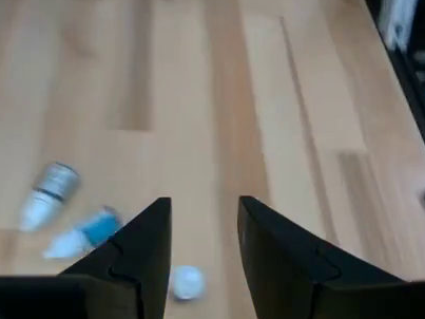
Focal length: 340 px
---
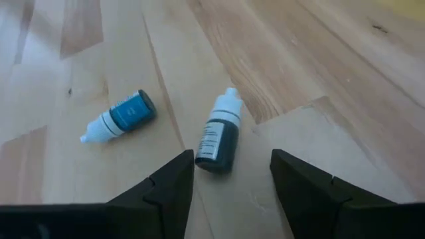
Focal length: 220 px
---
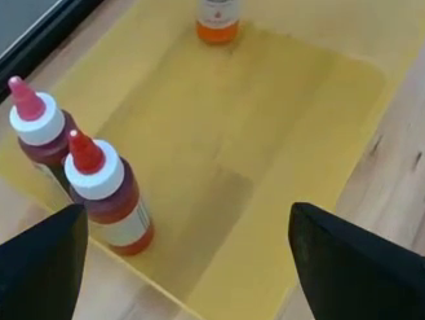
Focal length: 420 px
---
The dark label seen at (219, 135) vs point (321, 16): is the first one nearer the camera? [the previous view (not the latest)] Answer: yes
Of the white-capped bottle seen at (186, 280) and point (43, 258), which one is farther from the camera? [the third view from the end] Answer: point (43, 258)
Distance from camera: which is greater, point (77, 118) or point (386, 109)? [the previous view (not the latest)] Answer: point (77, 118)
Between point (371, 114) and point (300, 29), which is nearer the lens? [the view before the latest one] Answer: point (371, 114)
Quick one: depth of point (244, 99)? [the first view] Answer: about 0.296 m
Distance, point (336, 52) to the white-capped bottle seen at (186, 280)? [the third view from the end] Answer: about 0.263 m
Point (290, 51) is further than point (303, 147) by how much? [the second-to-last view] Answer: about 0.035 m
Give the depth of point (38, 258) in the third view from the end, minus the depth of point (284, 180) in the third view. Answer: -0.088 m
